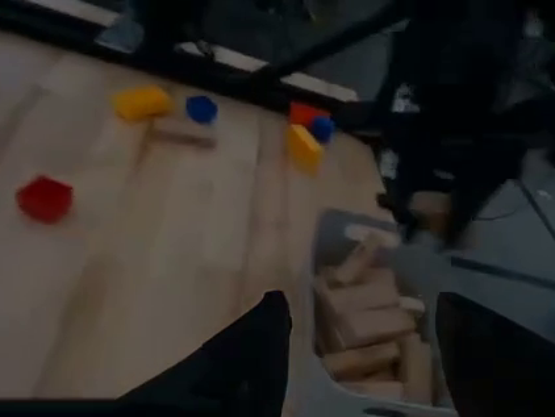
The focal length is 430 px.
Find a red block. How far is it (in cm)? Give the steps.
Pixel: (45, 196)
Edge pixels: (36, 218), (52, 179)
Span in pixels = √((52 - 36)² + (218 - 179)²) = 42 px
True span ≈ 3.8 cm
Distance = focal length × true span / span in pixels = 430 × 3.8 / 42 = 38.9 cm
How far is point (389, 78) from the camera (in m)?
0.68
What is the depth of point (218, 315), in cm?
38.1
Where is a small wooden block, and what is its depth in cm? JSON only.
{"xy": [349, 363], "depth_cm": 34.2}
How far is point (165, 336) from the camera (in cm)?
34.8
